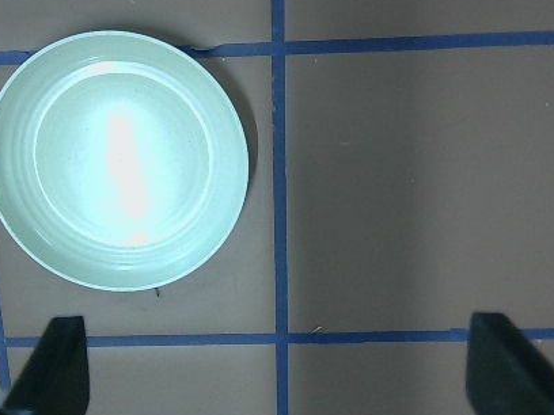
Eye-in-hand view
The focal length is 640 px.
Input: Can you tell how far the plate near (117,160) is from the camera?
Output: ~47.6 centimetres.
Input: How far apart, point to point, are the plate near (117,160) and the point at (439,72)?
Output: ~24.8 centimetres.
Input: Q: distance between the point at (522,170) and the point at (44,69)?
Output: ~36.4 centimetres.
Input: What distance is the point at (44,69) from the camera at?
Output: ~44.3 centimetres.
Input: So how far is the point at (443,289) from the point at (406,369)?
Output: ~7.6 centimetres.
